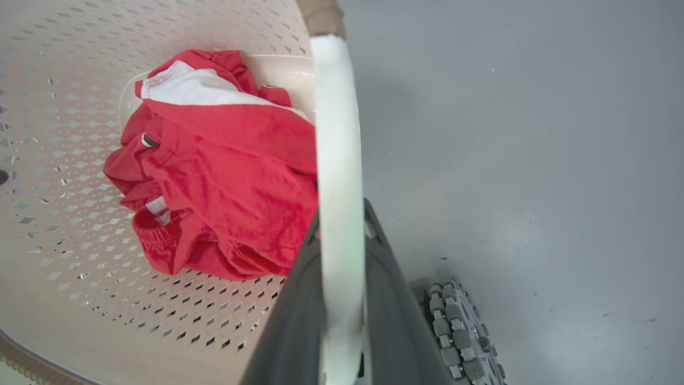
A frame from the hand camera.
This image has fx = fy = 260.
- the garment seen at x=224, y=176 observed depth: 0.21 m
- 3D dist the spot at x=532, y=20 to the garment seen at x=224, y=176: 0.29 m
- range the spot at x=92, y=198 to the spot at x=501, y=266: 0.43 m
